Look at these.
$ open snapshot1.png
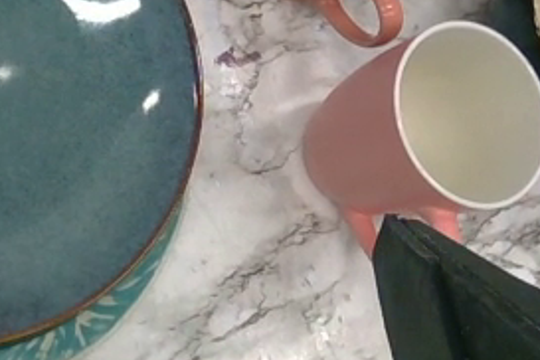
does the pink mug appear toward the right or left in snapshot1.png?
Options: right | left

right

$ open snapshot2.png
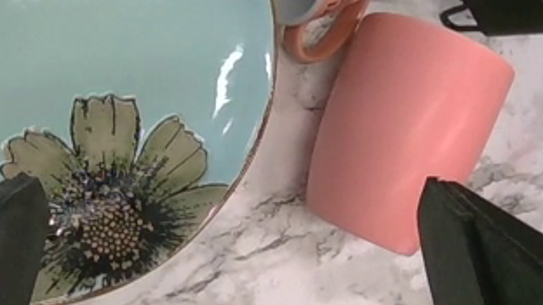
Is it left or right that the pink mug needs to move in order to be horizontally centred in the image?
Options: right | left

left

